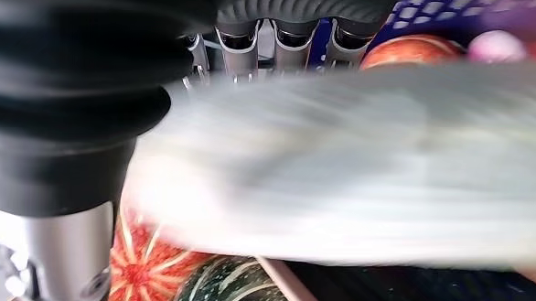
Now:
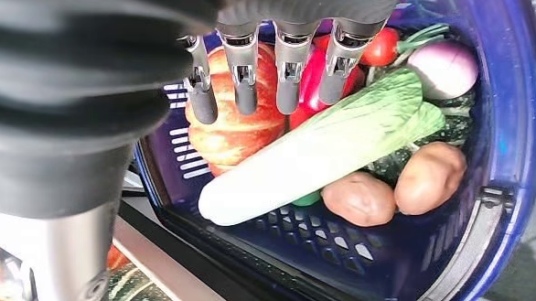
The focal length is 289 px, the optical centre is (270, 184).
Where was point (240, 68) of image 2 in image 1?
moved
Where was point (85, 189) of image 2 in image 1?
on the gripper
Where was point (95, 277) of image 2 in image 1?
on the gripper
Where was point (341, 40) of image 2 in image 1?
on the gripper
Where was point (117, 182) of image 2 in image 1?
on the gripper
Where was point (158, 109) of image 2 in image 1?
on the gripper
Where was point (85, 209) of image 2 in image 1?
on the gripper
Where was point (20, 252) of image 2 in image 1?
on the gripper
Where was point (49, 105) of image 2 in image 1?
on the gripper
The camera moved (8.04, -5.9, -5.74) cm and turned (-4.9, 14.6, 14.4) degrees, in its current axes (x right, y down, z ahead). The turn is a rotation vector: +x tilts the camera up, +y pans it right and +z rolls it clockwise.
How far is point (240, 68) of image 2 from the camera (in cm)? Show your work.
Same point in image 1: it moved, so can't triangulate
Depth by eye ~ 15.2 cm
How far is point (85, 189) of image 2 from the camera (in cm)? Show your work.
Same point in image 1: it moves with the camera, so can't triangulate
Depth by eye ~ 6.2 cm
